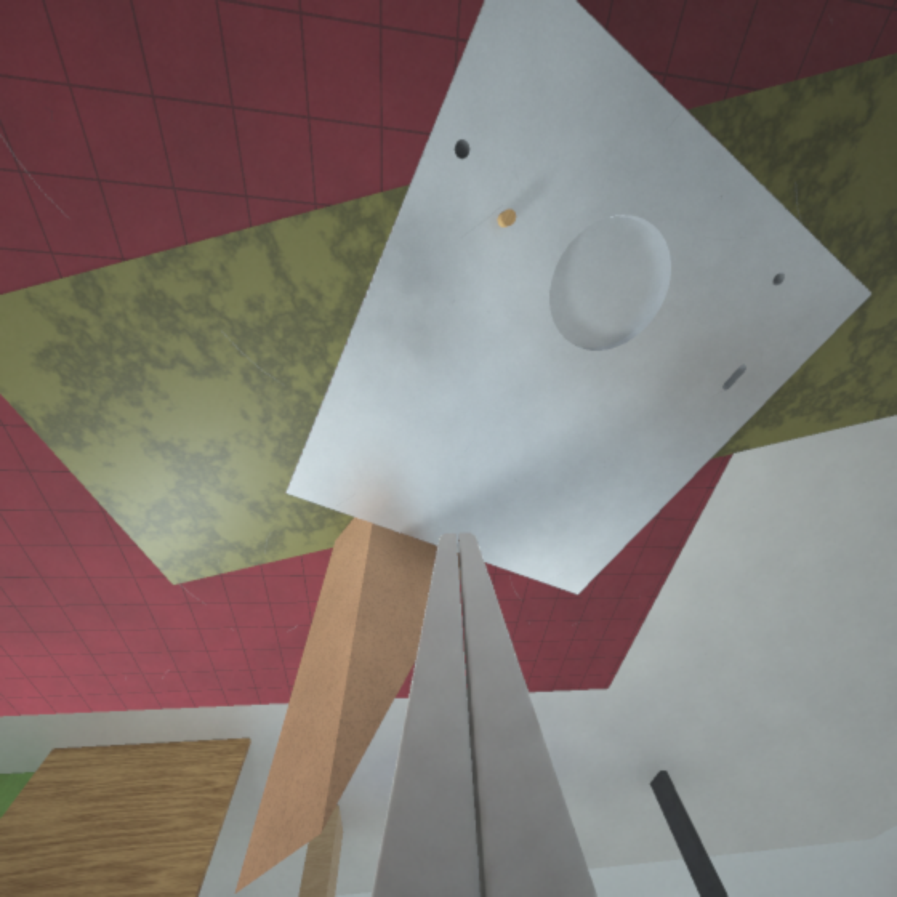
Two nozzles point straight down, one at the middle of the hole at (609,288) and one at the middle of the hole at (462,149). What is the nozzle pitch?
approx. 7.8 centimeters
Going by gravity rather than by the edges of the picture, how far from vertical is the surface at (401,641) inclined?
approx. 0 deg
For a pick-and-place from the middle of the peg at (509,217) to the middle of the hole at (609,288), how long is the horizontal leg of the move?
approx. 5.4 centimeters
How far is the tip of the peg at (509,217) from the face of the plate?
approx. 0.8 centimeters
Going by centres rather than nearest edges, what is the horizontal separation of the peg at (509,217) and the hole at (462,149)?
approx. 2.7 centimeters
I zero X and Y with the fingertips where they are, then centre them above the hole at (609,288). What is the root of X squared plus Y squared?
approx. 9.3 centimeters
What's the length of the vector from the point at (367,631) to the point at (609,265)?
approx. 19.9 centimeters
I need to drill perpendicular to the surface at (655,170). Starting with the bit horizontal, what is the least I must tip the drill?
approx. 90 deg
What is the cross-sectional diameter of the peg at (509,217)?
approx. 0.5 centimeters
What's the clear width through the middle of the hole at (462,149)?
approx. 0.5 centimeters
